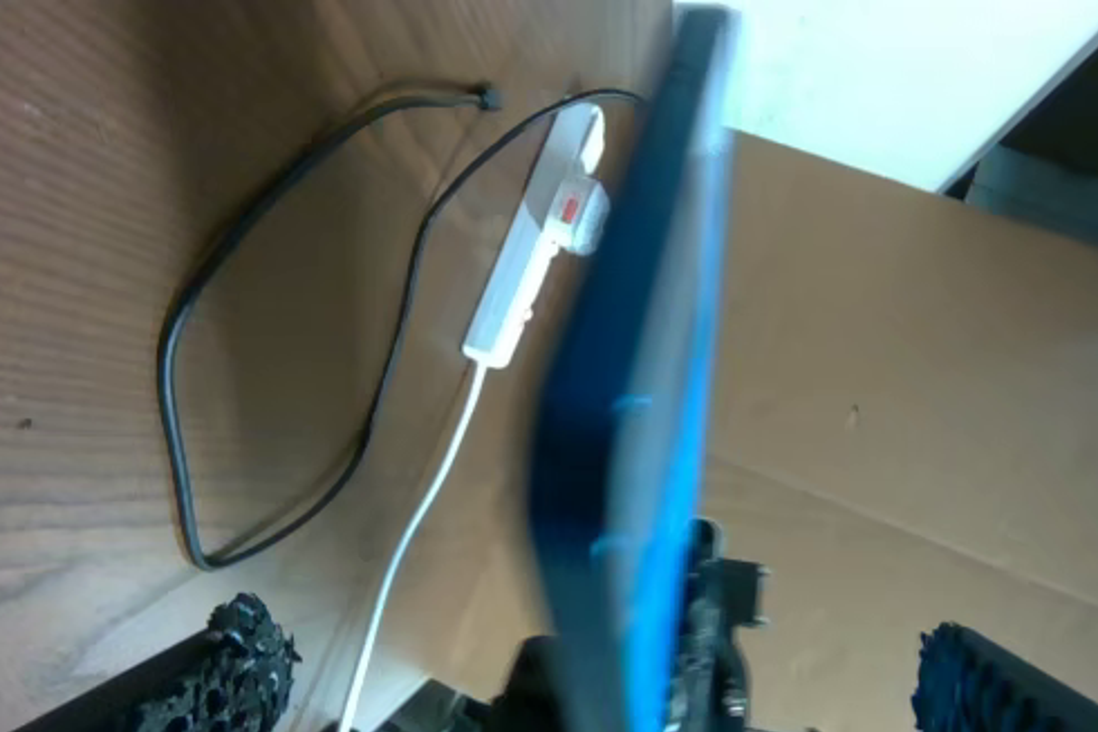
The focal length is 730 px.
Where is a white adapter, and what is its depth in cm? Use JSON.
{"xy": [561, 213], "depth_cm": 50.7}
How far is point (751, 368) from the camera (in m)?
0.92
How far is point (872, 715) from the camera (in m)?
0.87
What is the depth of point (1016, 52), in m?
0.64
